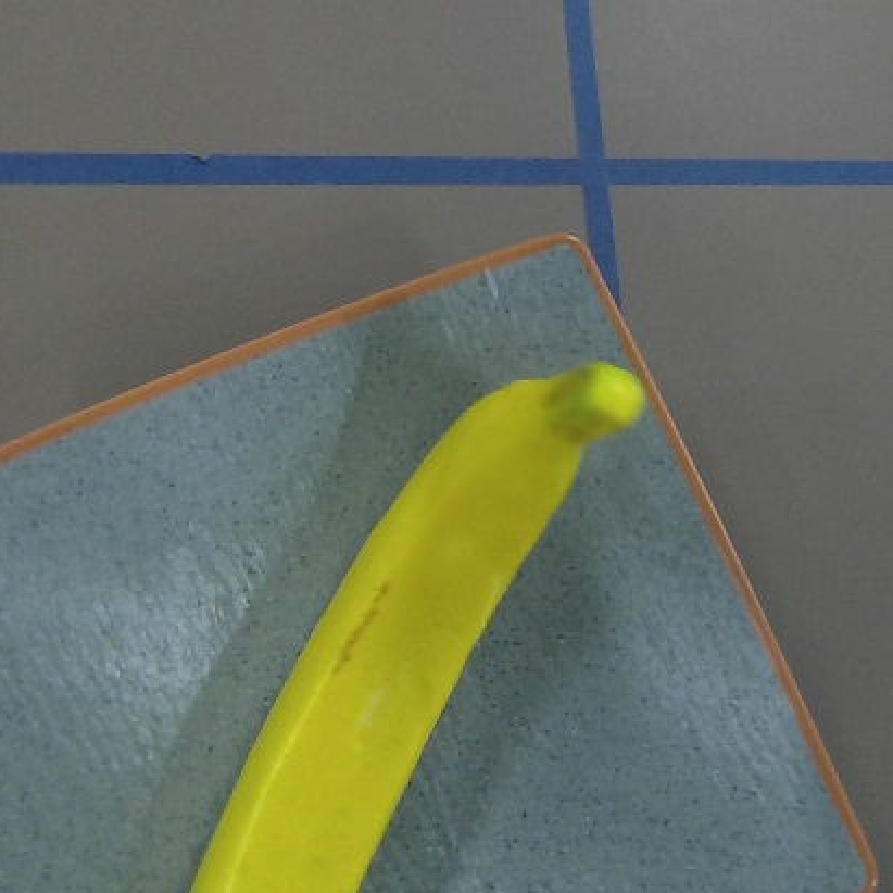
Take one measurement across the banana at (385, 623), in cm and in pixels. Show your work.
True size: about 3.8 cm
Edges: (334, 593), (462, 668)
Size in the image = sqrt((462 - 334)^2 + (668 - 593)^2) = 148 px
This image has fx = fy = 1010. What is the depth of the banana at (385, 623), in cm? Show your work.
Depth = focal length * true size / size in the image = 1010 * 3.8 / 148 = 25.9 cm
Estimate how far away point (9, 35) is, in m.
0.317
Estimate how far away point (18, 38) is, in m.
0.318
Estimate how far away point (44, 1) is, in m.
0.322
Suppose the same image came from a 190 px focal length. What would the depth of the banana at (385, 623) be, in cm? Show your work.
Depth = focal length * true size / size in the image = 190 * 3.8 / 148 = 4.9 cm
